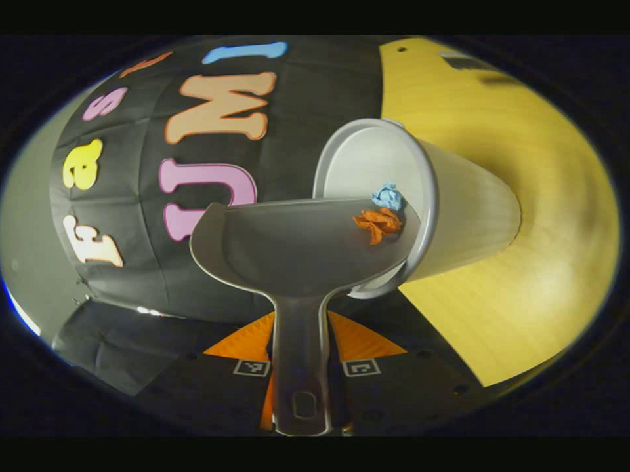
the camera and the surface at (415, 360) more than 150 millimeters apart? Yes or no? No.
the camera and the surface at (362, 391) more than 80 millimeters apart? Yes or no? No.
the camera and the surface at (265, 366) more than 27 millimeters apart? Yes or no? Yes.
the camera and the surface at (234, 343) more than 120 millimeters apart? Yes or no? No.
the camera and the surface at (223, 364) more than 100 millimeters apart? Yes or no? No.
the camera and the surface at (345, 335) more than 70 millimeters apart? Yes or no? Yes.
